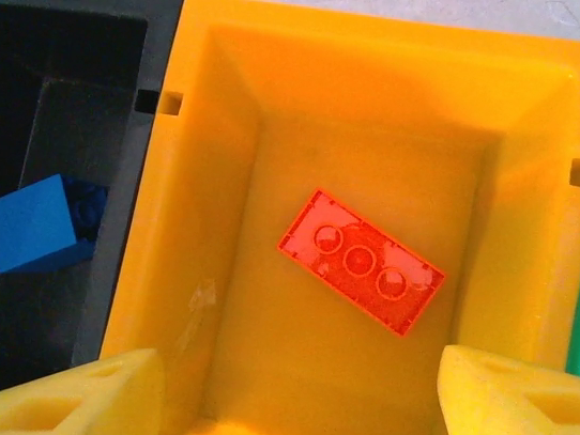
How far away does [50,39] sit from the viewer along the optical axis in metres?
0.160

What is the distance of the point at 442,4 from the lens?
18.9 cm

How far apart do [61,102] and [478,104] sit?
0.197 m

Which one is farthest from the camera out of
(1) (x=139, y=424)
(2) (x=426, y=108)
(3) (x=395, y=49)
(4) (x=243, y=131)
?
(4) (x=243, y=131)

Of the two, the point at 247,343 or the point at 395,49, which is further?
the point at 247,343

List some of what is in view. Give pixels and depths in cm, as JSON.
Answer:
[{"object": "yellow-orange bin", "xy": [385, 71], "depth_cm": 12.7}]

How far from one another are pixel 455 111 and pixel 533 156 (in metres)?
0.033

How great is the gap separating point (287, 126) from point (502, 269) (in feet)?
0.350

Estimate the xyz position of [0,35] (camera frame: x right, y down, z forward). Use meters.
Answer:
(-0.116, -0.073, 0.167)

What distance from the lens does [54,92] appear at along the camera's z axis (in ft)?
0.707

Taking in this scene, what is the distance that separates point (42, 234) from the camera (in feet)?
0.573

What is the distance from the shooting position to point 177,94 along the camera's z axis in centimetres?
12.2

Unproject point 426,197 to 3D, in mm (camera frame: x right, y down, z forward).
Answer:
(58, -9, 179)

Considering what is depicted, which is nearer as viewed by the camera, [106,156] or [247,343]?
[247,343]

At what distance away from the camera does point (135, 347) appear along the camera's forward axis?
4.77 inches

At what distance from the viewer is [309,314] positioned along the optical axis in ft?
0.605

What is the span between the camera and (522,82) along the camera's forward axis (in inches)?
4.52

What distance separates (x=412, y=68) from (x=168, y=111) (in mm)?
73
